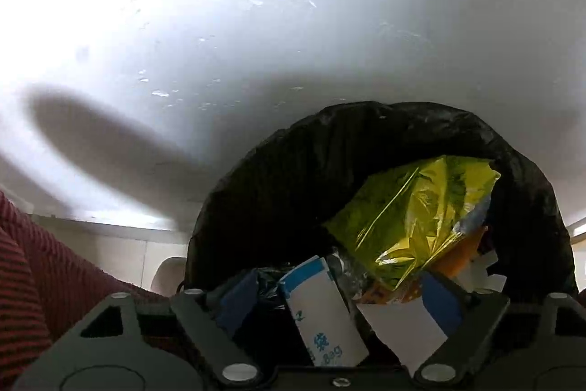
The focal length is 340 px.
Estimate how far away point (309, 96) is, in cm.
24.5
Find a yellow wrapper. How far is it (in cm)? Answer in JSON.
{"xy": [400, 220], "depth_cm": 25.3}
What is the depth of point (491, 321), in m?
0.08
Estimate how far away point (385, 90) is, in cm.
23.7
